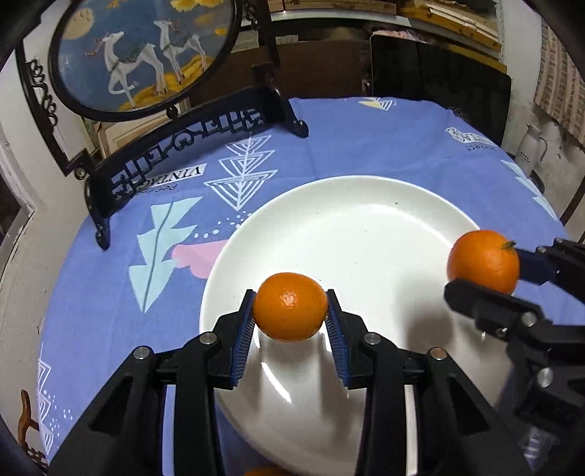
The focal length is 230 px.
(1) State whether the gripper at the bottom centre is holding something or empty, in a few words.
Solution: Holding something
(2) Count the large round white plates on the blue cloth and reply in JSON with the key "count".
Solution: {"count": 1}
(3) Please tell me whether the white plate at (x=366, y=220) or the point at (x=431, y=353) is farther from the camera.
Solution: The white plate at (x=366, y=220).
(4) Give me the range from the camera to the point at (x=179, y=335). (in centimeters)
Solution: About 16.8 centimetres.
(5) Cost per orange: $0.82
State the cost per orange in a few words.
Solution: $0.82 per orange
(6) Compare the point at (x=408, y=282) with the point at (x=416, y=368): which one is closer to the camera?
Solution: The point at (x=416, y=368).
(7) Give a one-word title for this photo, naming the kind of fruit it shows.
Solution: Oranges
